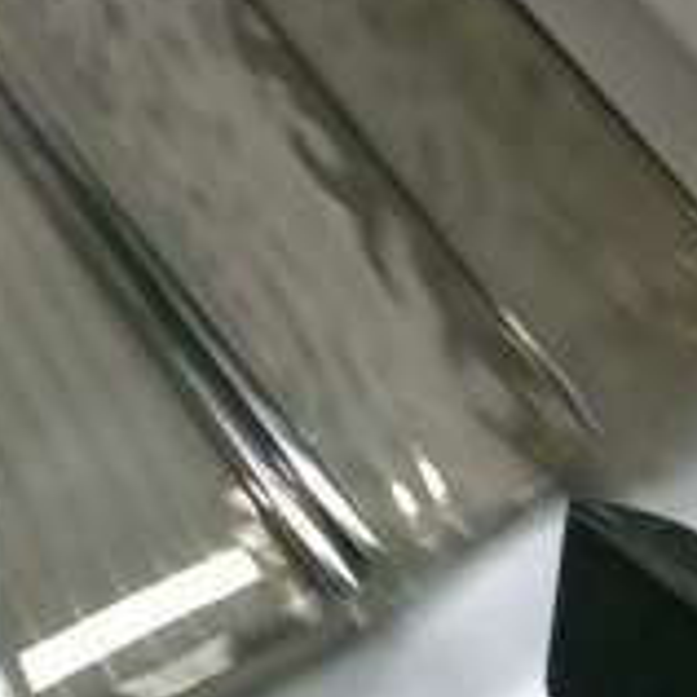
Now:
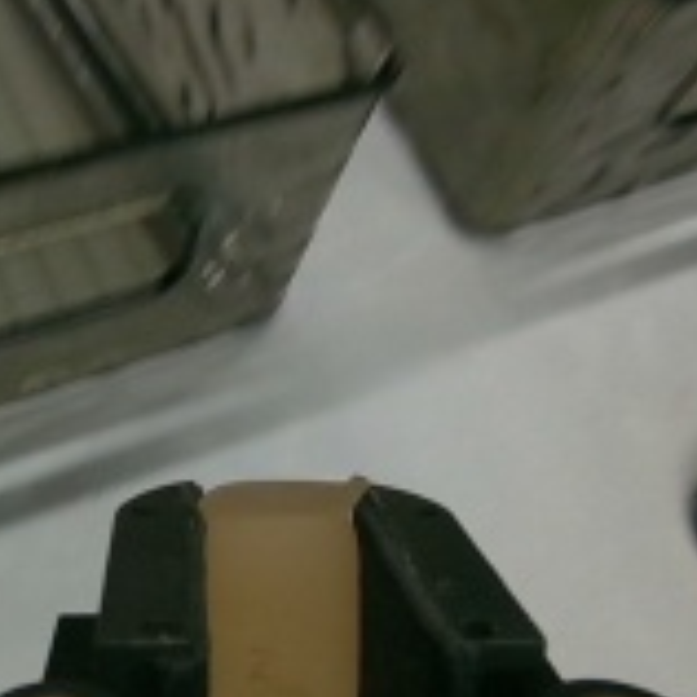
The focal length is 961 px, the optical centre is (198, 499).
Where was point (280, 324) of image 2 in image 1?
[415, 626]
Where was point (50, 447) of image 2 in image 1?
out of view
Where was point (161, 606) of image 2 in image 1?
on the gripper
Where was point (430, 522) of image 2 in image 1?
on the gripper
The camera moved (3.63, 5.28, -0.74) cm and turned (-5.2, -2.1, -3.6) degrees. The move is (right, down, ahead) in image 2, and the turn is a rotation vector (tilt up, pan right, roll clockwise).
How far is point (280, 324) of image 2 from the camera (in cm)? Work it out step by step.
Match in image 1: (415, 626)
Lens distortion: small
With the camera's turn undone = (415, 626) rotated by (5.2, 2.1, 3.6) degrees = (445, 553)
Shift in y = 553 − 324 = 229 px
Pixels from centre = 553 − 499 = 54 px
Depth = (focal length × move down − pixels from centre × move ahead) ÷ shift = (961 × 5.28 − 54 × (-0.74)) ÷ 229 = (5074.08 − (-39.96)) ÷ 229 = 5114.04 ÷ 229 = 22.3 cm
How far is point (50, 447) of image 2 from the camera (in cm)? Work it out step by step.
Match in image 1: out of view, so can't triangulate
Depth ≈ 20.2 cm
